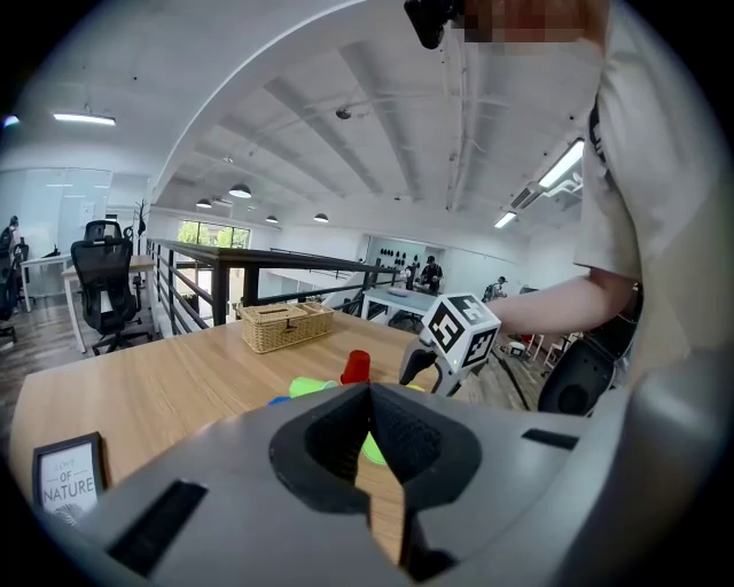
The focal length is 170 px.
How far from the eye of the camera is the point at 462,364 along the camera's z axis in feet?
0.627

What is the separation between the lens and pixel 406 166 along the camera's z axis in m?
3.487

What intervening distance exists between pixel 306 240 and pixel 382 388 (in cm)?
667.8

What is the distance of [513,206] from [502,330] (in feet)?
13.501

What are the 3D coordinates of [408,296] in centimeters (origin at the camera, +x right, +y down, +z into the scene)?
(52.8, -1.0, 203.3)

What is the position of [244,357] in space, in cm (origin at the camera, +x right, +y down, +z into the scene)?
(-31.8, 15.9, 39.3)

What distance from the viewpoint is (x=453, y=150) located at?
2.427 meters

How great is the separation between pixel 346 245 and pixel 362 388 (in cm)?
609.5

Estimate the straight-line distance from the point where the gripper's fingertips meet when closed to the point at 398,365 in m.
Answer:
0.453

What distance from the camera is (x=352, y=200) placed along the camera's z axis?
5.706m

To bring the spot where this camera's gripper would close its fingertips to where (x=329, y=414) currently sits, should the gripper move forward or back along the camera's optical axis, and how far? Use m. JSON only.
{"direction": "back", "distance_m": 0.042}

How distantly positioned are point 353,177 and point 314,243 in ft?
8.729

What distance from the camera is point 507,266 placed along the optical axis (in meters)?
4.357

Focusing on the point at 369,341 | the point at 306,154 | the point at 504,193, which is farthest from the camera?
the point at 306,154

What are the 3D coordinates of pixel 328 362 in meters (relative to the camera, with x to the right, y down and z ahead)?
(-0.102, 0.186, 0.467)

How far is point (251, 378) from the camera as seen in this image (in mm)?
330

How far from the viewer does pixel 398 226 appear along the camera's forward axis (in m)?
5.443

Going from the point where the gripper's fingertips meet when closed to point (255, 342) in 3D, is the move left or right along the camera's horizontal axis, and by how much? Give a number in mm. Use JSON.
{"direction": "left", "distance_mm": 308}

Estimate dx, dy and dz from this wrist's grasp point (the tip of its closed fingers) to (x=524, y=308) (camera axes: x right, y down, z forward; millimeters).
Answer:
(243, -35, 105)

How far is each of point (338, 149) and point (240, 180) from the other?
138.79 inches

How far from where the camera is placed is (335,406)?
0.073 m

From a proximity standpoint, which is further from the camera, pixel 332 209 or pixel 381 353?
pixel 332 209

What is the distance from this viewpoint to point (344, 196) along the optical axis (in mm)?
5719

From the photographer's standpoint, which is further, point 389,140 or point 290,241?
point 290,241

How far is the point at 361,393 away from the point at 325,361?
411 mm

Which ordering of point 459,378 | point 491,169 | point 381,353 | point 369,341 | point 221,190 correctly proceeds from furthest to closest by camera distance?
point 221,190 → point 491,169 → point 369,341 → point 381,353 → point 459,378

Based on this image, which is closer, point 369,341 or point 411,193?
point 369,341
